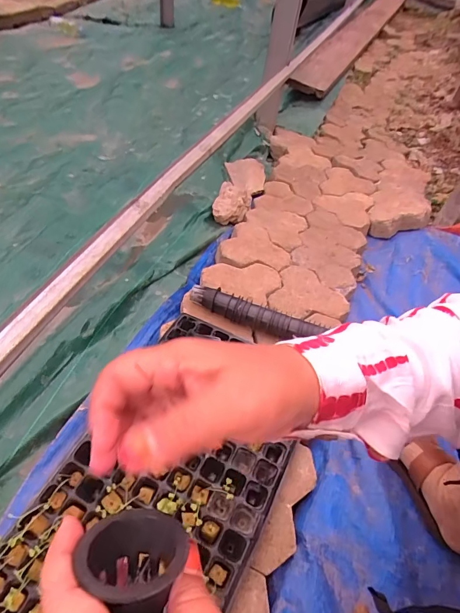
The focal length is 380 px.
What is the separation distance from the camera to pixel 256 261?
34.73 inches

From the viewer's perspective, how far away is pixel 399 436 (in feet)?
0.798

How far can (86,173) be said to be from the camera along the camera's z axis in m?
1.091

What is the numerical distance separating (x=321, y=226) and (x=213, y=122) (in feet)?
1.928

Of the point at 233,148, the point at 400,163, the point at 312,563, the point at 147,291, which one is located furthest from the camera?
the point at 400,163

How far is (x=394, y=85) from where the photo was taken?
1870 millimetres

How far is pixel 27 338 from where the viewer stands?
0.478 metres

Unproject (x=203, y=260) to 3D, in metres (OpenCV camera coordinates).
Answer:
(-0.063, -0.109, 0.901)

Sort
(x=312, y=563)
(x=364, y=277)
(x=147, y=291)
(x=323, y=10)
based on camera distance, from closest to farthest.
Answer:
(x=312, y=563)
(x=147, y=291)
(x=364, y=277)
(x=323, y=10)

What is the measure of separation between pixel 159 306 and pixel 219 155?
62.8cm

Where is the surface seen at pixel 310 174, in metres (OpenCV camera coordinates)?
(0.259, -0.425, 1.220)

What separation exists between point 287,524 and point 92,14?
8.929ft

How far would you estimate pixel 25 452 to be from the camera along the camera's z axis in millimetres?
595

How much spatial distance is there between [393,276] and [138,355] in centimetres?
89.9

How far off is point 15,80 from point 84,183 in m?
0.860

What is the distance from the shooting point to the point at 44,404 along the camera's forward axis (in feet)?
2.047

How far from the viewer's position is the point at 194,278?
0.872 m

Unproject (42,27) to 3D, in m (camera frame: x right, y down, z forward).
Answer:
(-1.022, -1.527, 2.065)

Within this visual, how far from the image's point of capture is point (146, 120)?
131.2 centimetres

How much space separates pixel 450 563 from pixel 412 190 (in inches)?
40.80

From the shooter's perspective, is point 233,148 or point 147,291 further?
point 233,148

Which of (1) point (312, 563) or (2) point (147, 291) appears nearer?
(1) point (312, 563)

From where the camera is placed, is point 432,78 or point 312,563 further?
point 432,78
